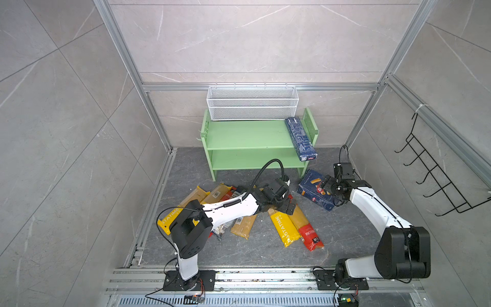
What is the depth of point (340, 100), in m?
1.004
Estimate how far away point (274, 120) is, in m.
0.956
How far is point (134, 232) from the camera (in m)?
0.912
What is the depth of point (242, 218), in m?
0.889
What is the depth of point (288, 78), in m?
0.915
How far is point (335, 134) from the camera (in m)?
1.191
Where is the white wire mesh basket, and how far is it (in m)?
(221, 106), 1.019 m
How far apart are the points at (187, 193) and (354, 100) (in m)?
1.037
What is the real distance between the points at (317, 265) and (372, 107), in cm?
85.5
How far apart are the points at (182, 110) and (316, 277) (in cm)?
104.3
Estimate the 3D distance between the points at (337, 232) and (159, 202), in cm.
90.5
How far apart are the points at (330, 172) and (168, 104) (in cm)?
99.9
